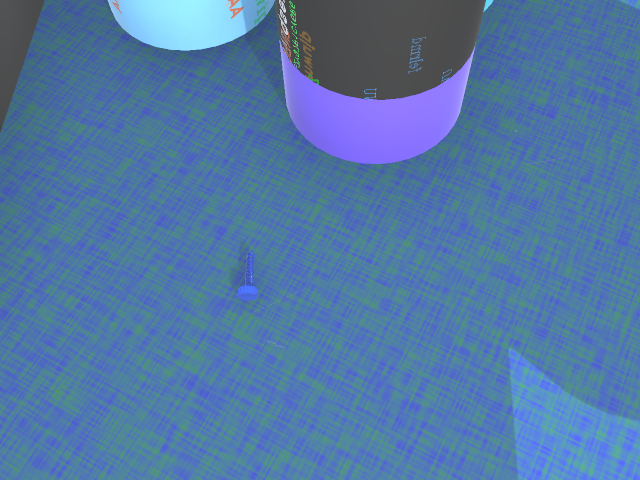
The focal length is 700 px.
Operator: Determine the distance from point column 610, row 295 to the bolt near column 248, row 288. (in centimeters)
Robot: 13.1
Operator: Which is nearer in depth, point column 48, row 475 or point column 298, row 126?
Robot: point column 48, row 475
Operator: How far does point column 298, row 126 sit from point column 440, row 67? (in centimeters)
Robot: 7.1
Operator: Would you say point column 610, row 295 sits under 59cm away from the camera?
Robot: Yes
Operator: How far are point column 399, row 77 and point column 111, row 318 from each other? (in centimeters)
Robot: 13.4
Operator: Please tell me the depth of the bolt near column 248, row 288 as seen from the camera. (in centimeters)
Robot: 25.2
